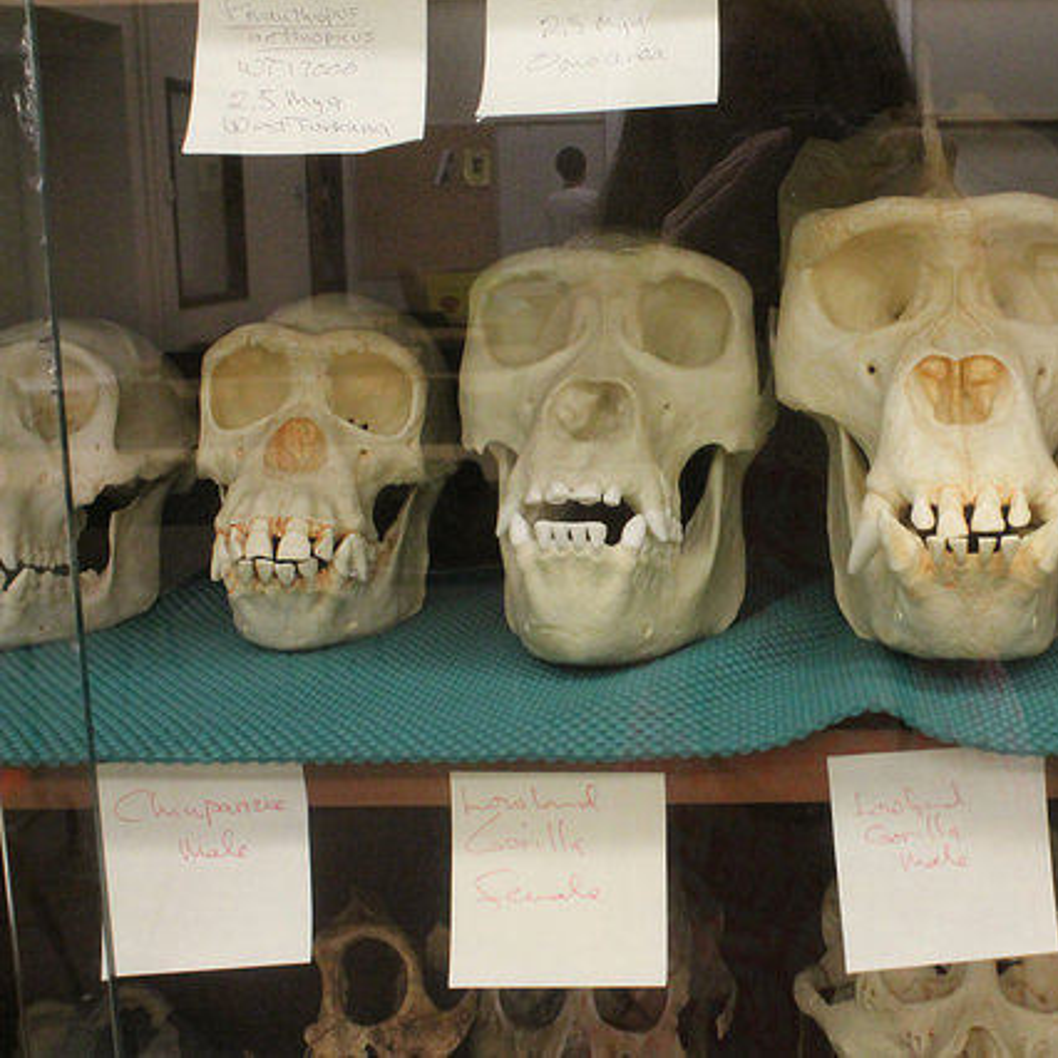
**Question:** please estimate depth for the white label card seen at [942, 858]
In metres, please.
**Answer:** 1.104 metres

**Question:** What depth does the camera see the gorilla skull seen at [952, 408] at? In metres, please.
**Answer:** 1.106 metres

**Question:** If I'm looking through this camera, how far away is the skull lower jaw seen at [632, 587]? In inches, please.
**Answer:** 44.4 inches

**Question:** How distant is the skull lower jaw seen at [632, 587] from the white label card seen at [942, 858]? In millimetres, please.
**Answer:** 200 millimetres

